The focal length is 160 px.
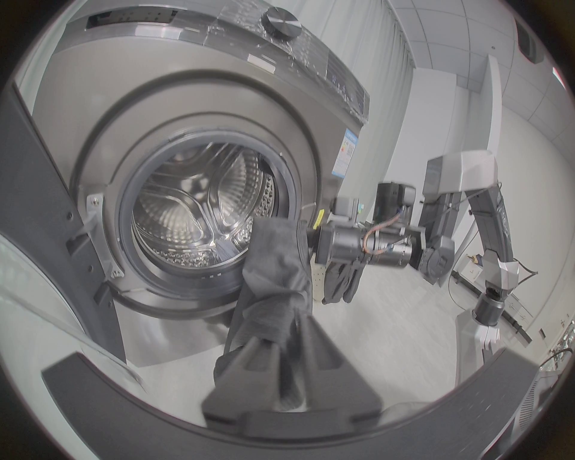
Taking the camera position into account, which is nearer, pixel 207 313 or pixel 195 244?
pixel 207 313

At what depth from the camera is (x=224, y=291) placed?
321mm

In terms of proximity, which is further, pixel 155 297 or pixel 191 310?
pixel 191 310

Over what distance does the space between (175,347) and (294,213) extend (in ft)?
1.57

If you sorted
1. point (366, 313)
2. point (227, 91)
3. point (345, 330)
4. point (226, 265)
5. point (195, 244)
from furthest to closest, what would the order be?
1. point (366, 313)
2. point (345, 330)
3. point (195, 244)
4. point (226, 265)
5. point (227, 91)

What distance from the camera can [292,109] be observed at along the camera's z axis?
20.8 cm

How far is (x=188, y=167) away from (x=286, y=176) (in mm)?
324

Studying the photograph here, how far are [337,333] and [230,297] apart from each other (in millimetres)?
561

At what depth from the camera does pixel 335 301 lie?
636 millimetres

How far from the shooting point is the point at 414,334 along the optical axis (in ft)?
2.16

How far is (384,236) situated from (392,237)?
0.01m

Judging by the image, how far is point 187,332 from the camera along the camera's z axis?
0.982ft

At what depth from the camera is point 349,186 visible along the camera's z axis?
1552mm

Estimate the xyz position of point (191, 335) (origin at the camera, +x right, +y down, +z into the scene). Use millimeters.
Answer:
(-248, 278, 315)

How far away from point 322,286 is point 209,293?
0.53m

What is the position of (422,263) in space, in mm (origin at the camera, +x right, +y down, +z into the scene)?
(192, 49, 175)

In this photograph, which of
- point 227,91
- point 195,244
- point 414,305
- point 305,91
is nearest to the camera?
point 227,91

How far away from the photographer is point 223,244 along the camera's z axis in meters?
0.56

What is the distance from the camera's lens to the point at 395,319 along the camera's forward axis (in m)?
0.75

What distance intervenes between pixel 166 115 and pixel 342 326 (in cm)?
90.4

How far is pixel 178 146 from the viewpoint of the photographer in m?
0.15

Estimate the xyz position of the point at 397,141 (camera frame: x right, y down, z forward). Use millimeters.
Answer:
(1628, -1295, 1810)

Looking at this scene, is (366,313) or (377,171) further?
(377,171)
